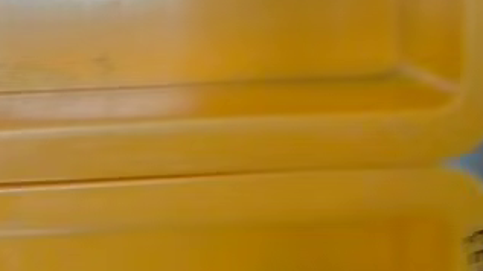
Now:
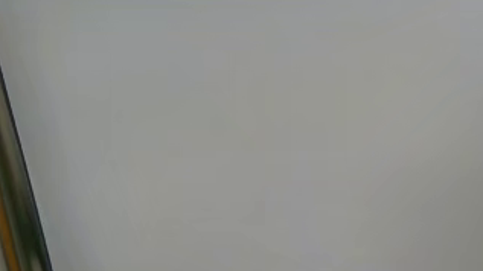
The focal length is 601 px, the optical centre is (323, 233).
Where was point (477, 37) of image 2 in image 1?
out of view
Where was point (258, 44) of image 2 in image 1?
out of view
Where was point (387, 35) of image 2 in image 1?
out of view
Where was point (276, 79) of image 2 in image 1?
out of view
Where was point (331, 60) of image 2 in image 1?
out of view
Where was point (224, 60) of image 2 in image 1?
out of view
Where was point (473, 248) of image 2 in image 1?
out of view
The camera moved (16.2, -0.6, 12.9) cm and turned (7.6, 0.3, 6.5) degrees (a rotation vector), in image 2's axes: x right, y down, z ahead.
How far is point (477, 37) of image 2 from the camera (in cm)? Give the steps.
Same point in image 1: out of view, so can't triangulate
Depth by eye ≈ 11.2 cm
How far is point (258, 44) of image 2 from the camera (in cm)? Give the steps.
Same point in image 1: out of view, so can't triangulate
Depth by eye ≈ 10.8 cm
